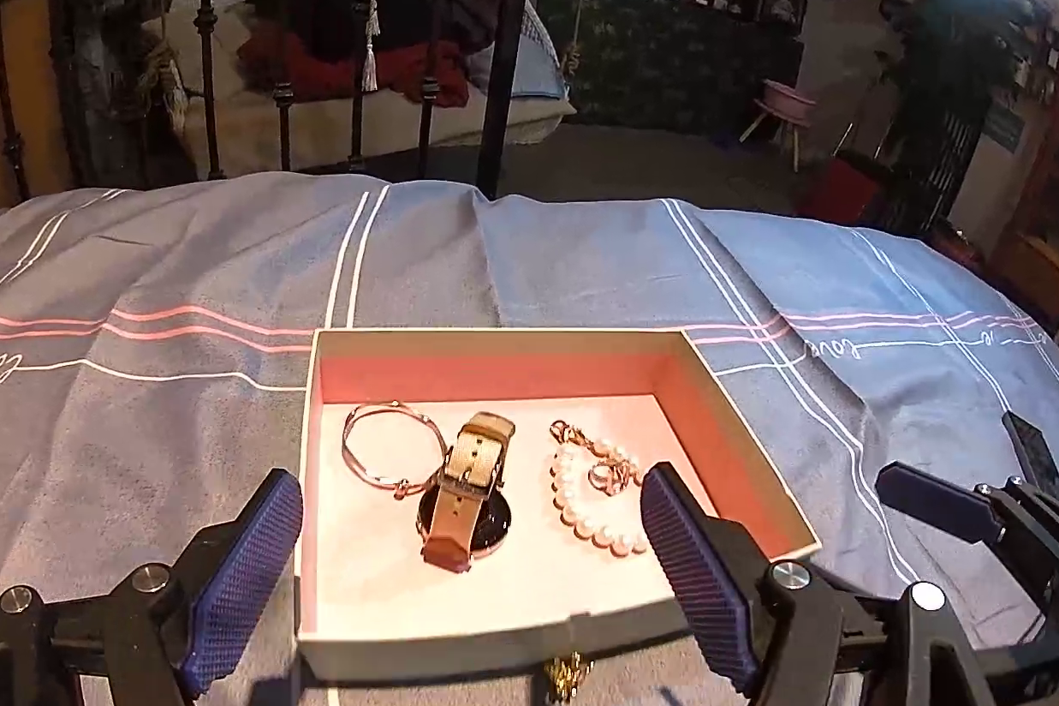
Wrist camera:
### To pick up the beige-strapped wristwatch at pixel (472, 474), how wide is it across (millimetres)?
20

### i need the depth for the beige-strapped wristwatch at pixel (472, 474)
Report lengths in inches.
7.1

